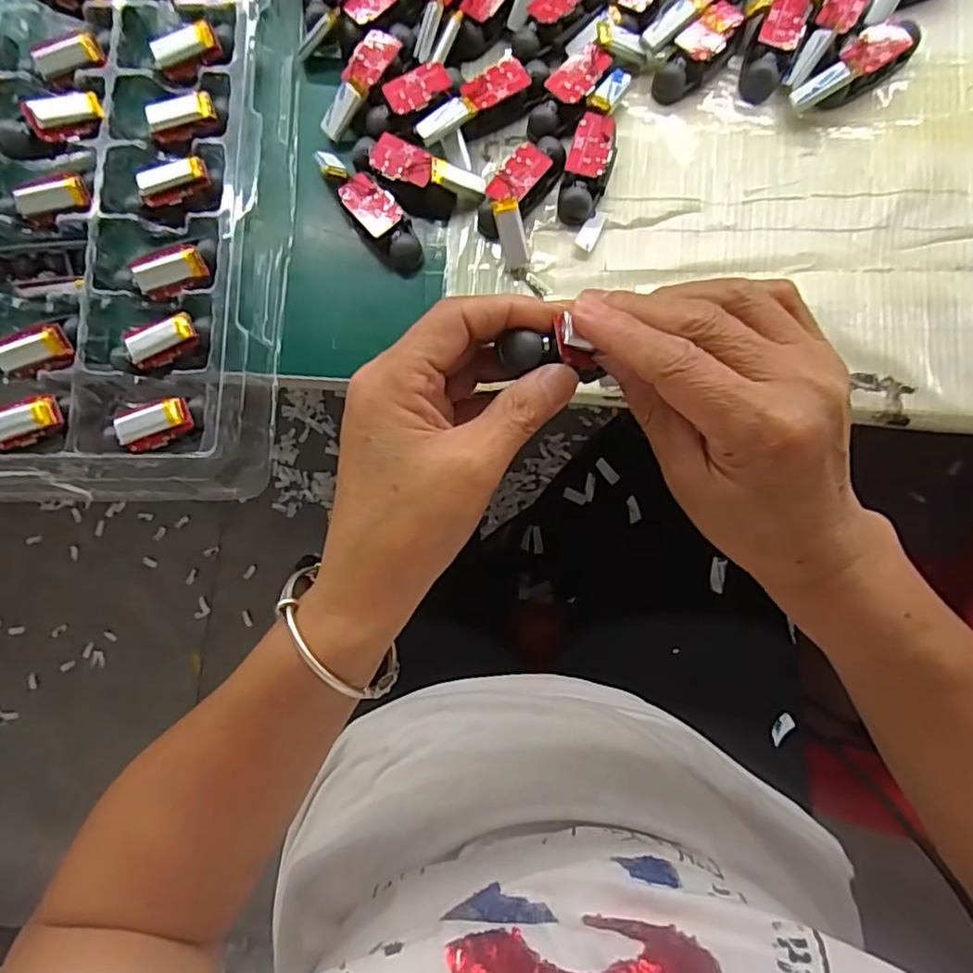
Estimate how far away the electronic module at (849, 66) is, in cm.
34.3
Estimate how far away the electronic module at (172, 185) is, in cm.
33.9
